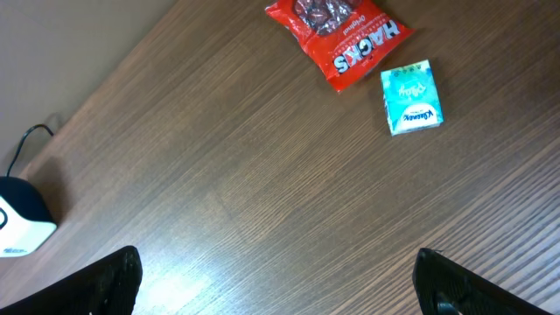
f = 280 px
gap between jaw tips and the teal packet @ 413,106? roughly 28.1 centimetres
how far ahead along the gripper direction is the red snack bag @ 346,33 roughly 30.7 centimetres
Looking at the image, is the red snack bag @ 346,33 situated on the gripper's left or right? right
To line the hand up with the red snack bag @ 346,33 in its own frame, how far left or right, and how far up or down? 8.3 centimetres to the right, then 6.5 centimetres up
